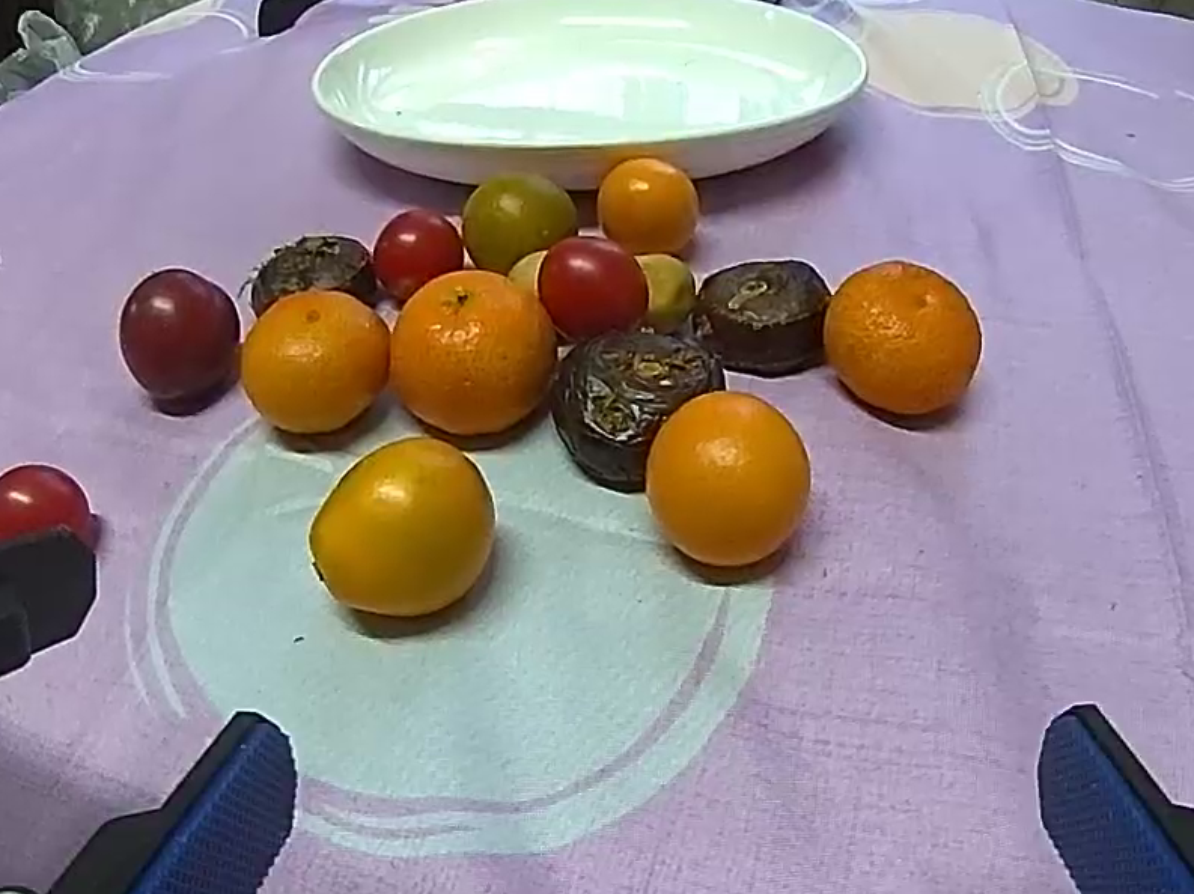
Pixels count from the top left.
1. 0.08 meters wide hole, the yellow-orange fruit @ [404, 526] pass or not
yes
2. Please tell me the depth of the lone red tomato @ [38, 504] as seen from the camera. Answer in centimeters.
19.4 centimeters
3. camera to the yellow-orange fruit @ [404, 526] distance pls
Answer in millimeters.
182 millimeters
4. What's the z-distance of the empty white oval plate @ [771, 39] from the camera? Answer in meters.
0.453 meters
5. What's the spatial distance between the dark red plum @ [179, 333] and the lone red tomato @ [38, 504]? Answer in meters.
0.069 meters
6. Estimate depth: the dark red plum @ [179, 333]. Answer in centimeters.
24.0 centimeters
